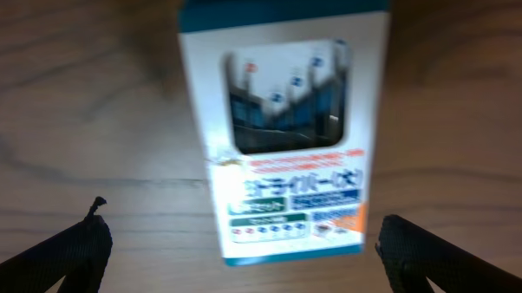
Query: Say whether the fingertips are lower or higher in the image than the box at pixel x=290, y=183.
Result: In the image, the fingertips appear lower than the box at pixel x=290, y=183.
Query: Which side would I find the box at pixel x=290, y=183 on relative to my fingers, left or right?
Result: In this image, the box sits on the gripper's right.
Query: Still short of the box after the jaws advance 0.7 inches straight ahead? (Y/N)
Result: Y.
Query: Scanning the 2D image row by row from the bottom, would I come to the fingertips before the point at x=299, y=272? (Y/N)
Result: N.
